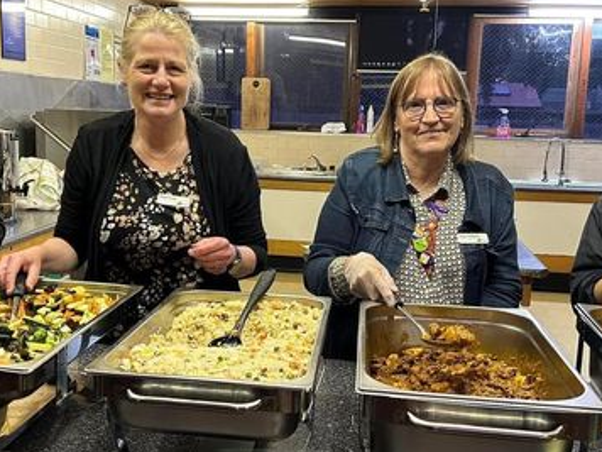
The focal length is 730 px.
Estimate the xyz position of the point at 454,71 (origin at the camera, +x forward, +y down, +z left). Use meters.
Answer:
(1.74, -0.36, -0.36)

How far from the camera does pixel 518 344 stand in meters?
1.37

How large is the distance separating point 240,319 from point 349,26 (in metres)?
5.49

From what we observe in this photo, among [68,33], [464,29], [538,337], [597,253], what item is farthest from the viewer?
[464,29]

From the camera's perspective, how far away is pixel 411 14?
20.8ft

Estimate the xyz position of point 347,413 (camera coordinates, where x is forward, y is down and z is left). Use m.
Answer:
(1.41, 0.36, -0.09)

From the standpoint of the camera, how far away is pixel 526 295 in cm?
377

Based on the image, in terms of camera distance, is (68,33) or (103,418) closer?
(103,418)

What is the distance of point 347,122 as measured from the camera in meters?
6.63

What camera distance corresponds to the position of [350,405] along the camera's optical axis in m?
1.46

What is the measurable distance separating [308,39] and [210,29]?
3.04 feet

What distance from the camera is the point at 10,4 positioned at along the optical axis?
4.14 m

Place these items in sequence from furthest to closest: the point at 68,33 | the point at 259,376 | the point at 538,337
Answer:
the point at 68,33 → the point at 538,337 → the point at 259,376

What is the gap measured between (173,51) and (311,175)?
423 centimetres

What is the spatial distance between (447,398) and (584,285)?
0.94 metres

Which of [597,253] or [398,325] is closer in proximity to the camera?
[398,325]

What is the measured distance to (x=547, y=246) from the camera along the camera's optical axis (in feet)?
18.7

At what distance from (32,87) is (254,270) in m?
3.21

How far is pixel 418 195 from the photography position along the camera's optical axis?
1.85m

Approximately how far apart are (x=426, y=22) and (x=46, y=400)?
5.58m

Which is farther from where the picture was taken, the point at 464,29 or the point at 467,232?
the point at 464,29

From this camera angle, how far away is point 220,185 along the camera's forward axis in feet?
6.14

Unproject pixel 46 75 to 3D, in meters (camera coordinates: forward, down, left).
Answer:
(4.63, -0.96, 1.63)
